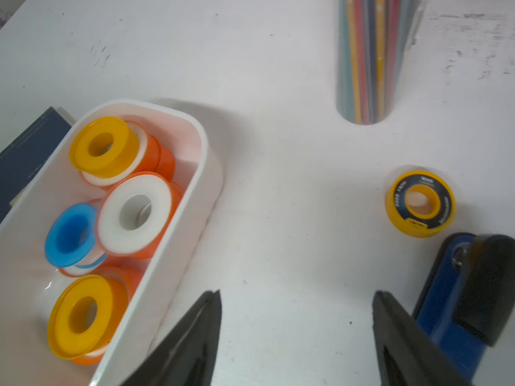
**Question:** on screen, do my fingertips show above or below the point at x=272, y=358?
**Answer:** The fingertips appear above the point at x=272, y=358 in the shot.

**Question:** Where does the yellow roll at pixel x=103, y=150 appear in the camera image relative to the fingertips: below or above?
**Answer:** In the camera image, the yellow roll at pixel x=103, y=150 is above the fingertips.

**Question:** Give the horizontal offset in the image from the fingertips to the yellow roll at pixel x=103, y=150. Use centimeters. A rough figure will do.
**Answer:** Just about 19cm left.

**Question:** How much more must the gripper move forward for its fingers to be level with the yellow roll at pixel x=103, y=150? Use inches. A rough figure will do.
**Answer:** Approx. 6in.

